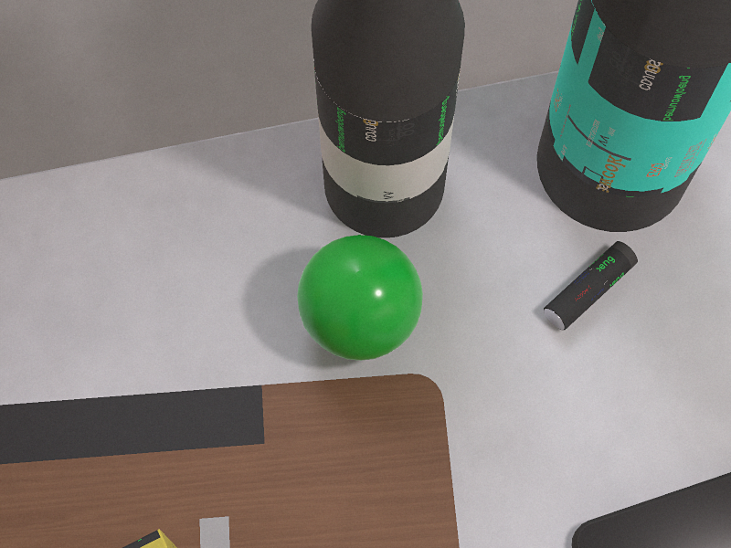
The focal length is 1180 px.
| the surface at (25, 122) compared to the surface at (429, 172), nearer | the surface at (429, 172) |
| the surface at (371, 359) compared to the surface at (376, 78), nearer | the surface at (376, 78) |
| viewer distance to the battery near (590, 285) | 552 millimeters |
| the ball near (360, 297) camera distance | 507 millimeters |
